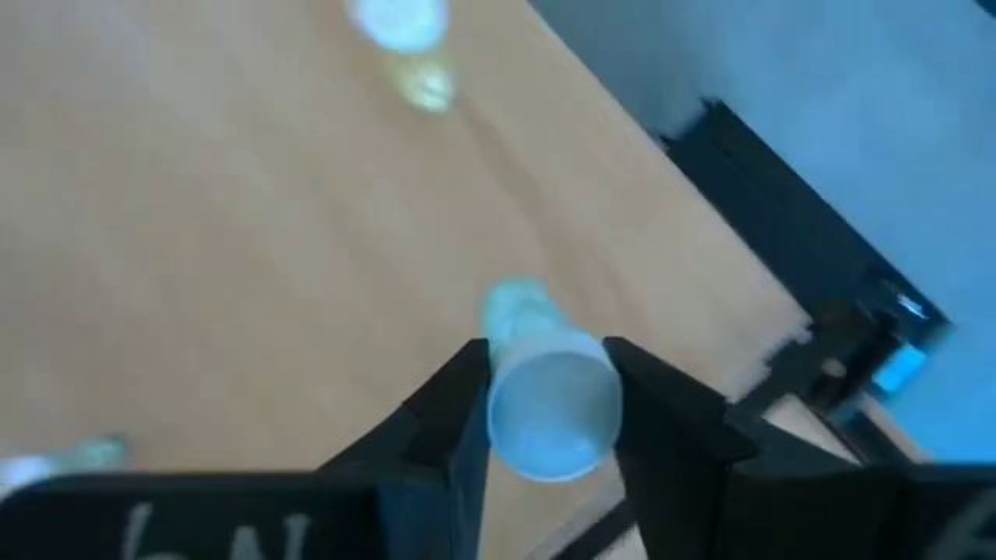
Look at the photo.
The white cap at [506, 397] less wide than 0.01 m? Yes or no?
no

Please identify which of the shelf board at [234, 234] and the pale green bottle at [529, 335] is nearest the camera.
pale green bottle

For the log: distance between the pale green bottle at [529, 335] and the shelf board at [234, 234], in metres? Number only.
0.169

